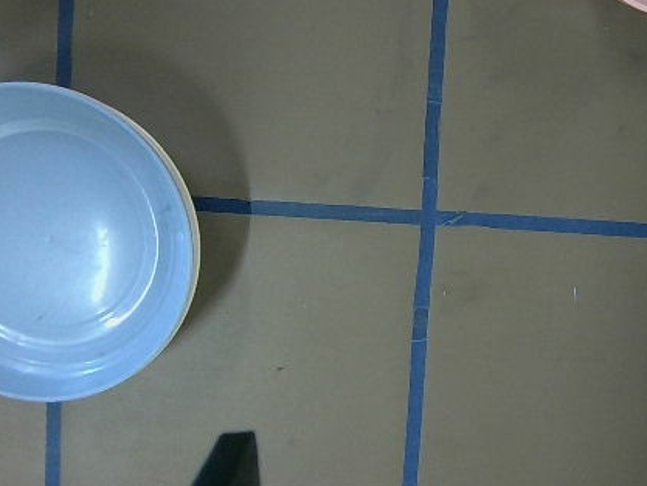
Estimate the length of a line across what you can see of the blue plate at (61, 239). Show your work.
Actual span ≈ 20.2 cm
Edge pixels: (59, 87), (59, 399)
Span in pixels = 399 − 87 = 312 px
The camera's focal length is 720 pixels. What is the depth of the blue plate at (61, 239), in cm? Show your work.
Distance from the camera = focal length × actual span ÷ span in pixels = 720 × 20.2 ÷ 312 = 46.6 cm
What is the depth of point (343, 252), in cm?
48.7
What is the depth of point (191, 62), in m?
0.476
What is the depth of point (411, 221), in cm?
48.5
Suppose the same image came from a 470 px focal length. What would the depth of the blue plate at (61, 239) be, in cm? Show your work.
Distance from the camera = focal length × actual span ÷ span in pixels = 470 × 20.2 ÷ 312 = 30.4 cm
